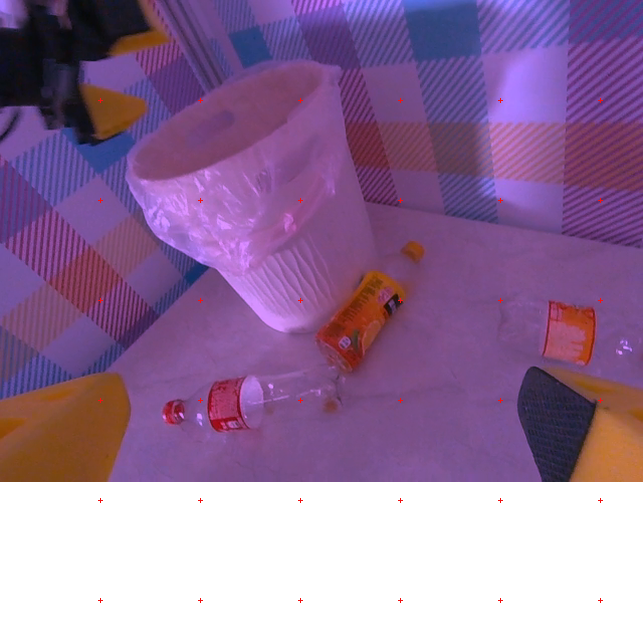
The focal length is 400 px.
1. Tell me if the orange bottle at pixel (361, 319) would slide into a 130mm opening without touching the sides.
yes
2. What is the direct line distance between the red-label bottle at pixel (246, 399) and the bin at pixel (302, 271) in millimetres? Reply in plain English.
About 165mm, straight-line.
